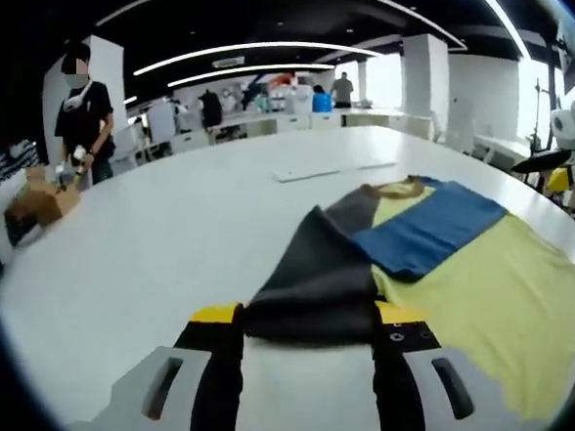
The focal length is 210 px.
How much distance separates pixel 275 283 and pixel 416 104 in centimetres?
442.9

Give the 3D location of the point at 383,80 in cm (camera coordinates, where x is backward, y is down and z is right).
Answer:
(-418.4, -358.6, 244.0)

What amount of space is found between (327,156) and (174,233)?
1.307ft

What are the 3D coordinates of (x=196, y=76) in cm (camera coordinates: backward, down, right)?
(-462.6, -401.0, -275.6)

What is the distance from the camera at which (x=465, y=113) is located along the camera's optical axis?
8.486 ft

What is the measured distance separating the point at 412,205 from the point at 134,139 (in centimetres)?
259.6

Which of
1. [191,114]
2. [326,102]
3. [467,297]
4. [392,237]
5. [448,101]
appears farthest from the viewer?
[448,101]

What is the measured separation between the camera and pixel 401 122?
8.321 feet

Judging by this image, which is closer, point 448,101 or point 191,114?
point 191,114

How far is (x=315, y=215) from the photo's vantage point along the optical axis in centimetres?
25.1

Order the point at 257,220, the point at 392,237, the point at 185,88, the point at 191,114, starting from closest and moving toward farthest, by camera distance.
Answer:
the point at 392,237 < the point at 257,220 < the point at 191,114 < the point at 185,88

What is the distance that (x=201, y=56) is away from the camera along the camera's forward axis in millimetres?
3698

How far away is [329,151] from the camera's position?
0.558m

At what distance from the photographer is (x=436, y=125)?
2543 mm

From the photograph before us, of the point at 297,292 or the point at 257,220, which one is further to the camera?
the point at 257,220

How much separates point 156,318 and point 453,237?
0.342 metres

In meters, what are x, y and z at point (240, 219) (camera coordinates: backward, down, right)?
(-0.292, 0.005, -0.068)

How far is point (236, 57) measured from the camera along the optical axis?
4.425 m

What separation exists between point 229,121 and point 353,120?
5.449 ft

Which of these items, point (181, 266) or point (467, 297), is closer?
point (467, 297)

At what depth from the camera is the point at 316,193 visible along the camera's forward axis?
34.1cm

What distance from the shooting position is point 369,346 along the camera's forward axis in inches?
4.78

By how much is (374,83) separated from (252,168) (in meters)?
5.871
